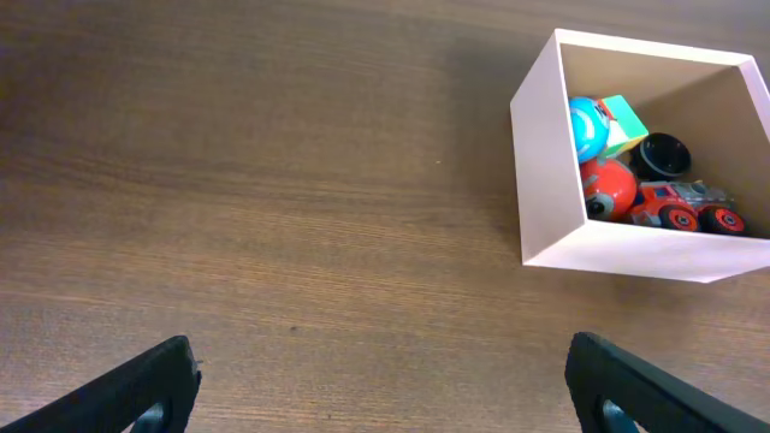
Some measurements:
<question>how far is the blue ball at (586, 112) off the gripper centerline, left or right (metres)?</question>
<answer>0.170 m to the right</answer>
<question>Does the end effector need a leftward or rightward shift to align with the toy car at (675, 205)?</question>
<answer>Right</answer>
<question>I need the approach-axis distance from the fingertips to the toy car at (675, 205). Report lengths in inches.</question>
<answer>9.2 in</answer>
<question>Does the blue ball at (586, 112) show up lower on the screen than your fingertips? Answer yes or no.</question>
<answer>No</answer>
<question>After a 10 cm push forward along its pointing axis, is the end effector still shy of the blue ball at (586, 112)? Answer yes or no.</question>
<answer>Yes</answer>
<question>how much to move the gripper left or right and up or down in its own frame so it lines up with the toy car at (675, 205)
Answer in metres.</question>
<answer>0.249 m to the right, then 0.065 m down</answer>
